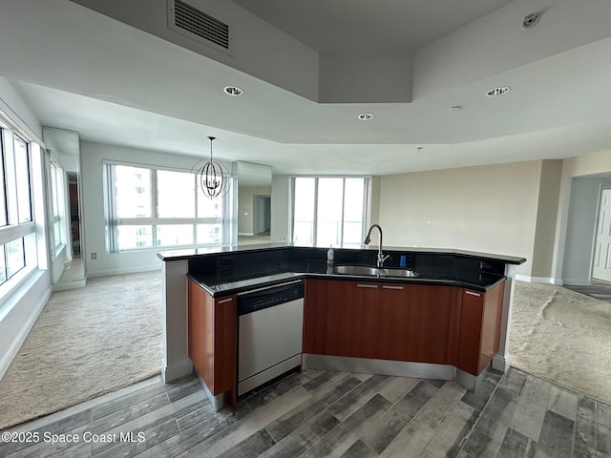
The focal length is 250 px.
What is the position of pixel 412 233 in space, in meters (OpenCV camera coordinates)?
(3.15, 0.13, 7.32)

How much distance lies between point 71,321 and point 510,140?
6.57m

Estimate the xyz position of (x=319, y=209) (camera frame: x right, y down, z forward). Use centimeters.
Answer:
(46, -64, 823)

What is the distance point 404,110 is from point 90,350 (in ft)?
12.0

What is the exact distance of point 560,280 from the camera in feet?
17.0

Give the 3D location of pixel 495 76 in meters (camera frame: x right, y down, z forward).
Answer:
(1.12, -0.90, 1.48)

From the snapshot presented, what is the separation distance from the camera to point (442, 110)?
200cm

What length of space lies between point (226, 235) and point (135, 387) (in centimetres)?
484

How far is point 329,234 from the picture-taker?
832cm

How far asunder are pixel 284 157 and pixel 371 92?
13.2 ft

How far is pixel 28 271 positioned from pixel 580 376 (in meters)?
6.22

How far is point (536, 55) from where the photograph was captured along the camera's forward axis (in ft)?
4.30

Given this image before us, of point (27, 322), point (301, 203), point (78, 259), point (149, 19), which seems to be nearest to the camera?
point (149, 19)

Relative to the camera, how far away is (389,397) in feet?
6.38

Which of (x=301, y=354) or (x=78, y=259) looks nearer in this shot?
(x=301, y=354)

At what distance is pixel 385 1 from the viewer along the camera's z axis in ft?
4.49

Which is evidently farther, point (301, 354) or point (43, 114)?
point (43, 114)

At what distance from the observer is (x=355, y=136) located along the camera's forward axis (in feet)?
9.25

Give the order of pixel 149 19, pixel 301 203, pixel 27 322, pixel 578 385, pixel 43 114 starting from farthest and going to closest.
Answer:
pixel 301 203 > pixel 43 114 > pixel 27 322 > pixel 578 385 > pixel 149 19

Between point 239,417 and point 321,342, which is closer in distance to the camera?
point 239,417

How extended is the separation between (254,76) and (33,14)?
3.31ft

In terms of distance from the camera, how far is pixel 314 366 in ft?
7.43

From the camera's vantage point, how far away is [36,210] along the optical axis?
352cm
